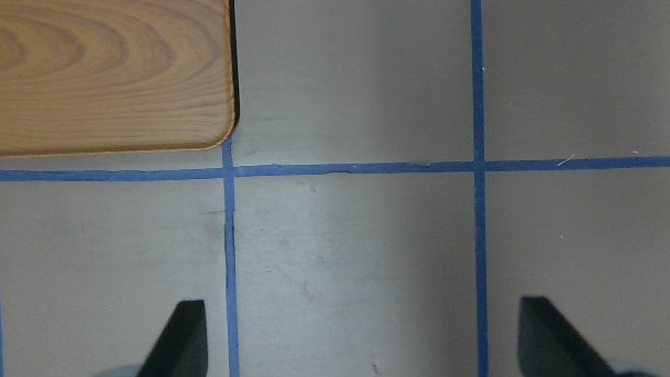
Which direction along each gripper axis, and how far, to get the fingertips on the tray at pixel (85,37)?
Left 241 mm / up 109 mm / forward 352 mm.
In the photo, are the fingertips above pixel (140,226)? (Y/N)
N.
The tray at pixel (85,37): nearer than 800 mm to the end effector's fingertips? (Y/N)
Y.
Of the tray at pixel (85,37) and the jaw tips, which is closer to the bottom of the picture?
The jaw tips.
